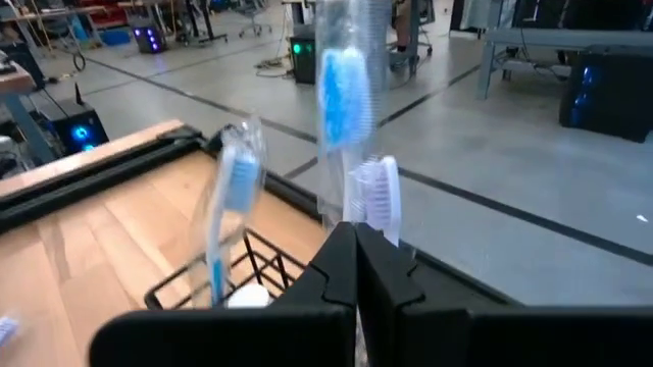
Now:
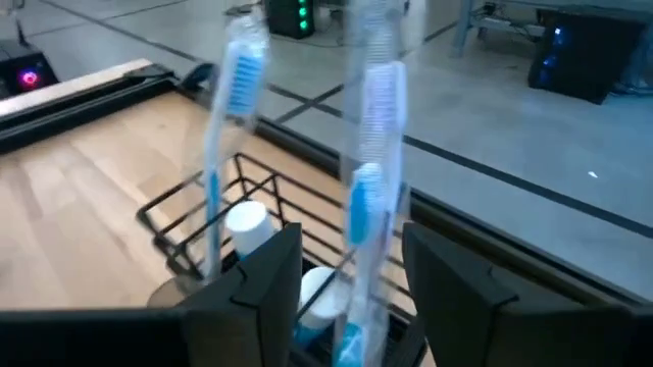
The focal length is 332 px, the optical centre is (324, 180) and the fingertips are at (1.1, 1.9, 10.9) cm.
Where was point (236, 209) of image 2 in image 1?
[240, 292]
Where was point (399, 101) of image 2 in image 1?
[392, 195]
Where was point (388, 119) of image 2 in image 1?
[381, 215]
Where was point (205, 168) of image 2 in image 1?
[207, 255]
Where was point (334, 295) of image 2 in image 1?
out of view
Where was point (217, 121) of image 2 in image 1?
[217, 215]
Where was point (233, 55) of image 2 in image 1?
[229, 159]
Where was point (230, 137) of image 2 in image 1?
[228, 227]
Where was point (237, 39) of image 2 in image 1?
[232, 144]
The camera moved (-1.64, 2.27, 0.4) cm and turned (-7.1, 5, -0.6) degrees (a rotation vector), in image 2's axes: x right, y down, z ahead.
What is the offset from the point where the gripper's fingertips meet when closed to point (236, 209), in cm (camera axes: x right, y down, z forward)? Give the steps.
Match in image 1: (240, 292)
Lens distortion: small
Corrected for the turn = (240, 292) rotated by (7.1, -5, 0.6) degrees = (211, 249)
Shift in y = 249 - 209 = 40 px
Pixels from centre = 249 - 180 = 69 px
Depth = (focal length * move down - pixels from centre * move ahead) / shift = (332 * 2.27 - 69 * 0.4) / 40 = (753.64 - 27.6) / 40 = 726.04 / 40 = 18.2 cm
Right of the camera = (x - centre x) * depth / focal length = (236 - 324) * 18.2 / 332 = -4.8 cm
Down from the camera = (y - centre y) * depth / focal length = (209 - 180) * 18.2 / 332 = 1.6 cm
From the fingertips = (right, down, depth) - fingertips = (-4.8, 1.6, 18.2) - (1.1, 1.9, 10.9) = (-5.9, -0.3, 7.3) cm
Is that point where the fingertips would close? no
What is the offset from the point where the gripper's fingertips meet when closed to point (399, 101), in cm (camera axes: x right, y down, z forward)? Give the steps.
Match in image 1: (392, 195)
Lens distortion: small
Corrected for the turn = (392, 195) rotated by (7.1, -5, 0.6) degrees = (362, 154)
Shift in y = 154 - 101 = 53 px
Pixels from centre = 154 - 180 = -26 px
Depth = (focal length * move down - pixels from centre * move ahead) / shift = (332 * 2.27 - (-26) * 0.4) / 53 = (753.64 - (-10.4)) / 53 = 764.04 / 53 = 14.4 cm
Right of the camera = (x - centre x) * depth / focal length = (399 - 324) * 14.4 / 332 = 3.3 cm
Down from the camera = (y - centre y) * depth / focal length = (101 - 180) * 14.4 / 332 = -3.4 cm
From the fingertips = (right, down, depth) - fingertips = (3.3, -3.4, 14.4) - (1.1, 1.9, 10.9) = (2.2, -5.3, 3.5) cm
Is that point where the fingertips would close? no
